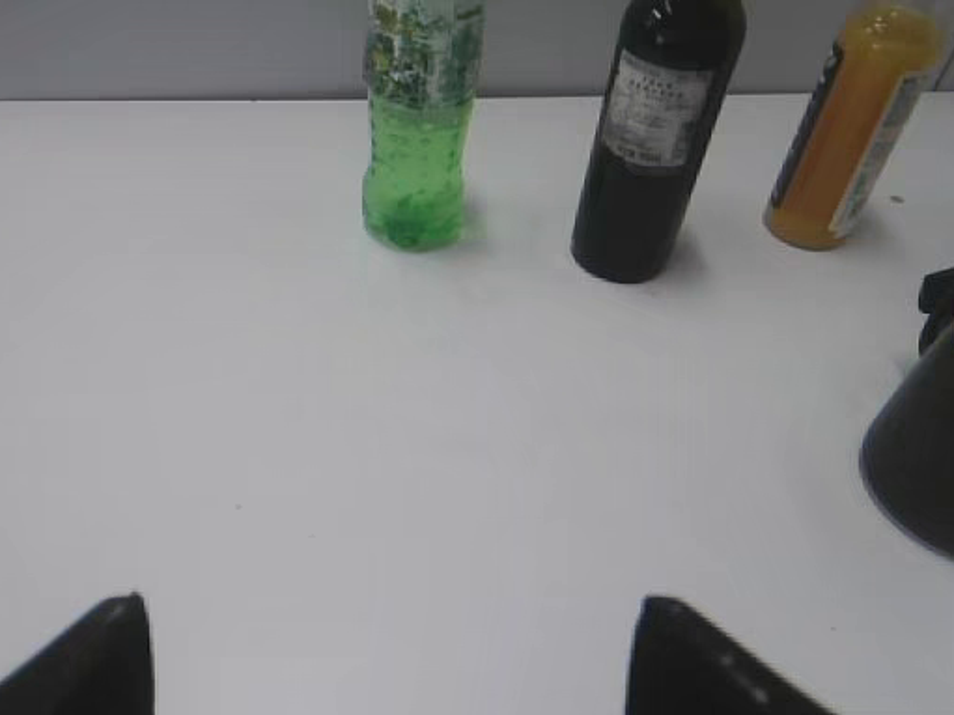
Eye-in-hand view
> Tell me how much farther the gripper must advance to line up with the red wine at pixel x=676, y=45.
34.3 cm
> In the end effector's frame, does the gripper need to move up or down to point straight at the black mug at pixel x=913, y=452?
Down
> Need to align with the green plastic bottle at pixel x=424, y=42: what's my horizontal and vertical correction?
Right by 2.1 cm, then up by 8.9 cm
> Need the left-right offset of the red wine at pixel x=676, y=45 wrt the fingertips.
Right by 13.1 cm
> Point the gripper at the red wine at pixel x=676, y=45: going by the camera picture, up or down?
Up
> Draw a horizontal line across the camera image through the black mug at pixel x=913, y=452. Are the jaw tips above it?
No
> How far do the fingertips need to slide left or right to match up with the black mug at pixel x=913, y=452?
Right by 21.5 cm
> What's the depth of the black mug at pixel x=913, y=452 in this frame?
37.4 cm
